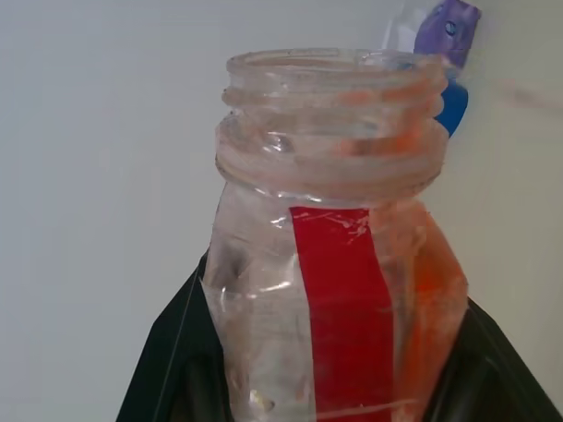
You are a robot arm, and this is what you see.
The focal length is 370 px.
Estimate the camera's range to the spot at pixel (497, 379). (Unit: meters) 0.062 metres
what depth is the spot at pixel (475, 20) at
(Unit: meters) 0.542 metres
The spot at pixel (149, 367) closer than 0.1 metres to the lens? yes
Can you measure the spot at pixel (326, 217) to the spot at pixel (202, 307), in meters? 0.030 metres
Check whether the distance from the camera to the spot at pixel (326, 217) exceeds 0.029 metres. yes
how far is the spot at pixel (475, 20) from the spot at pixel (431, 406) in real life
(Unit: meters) 0.630 metres
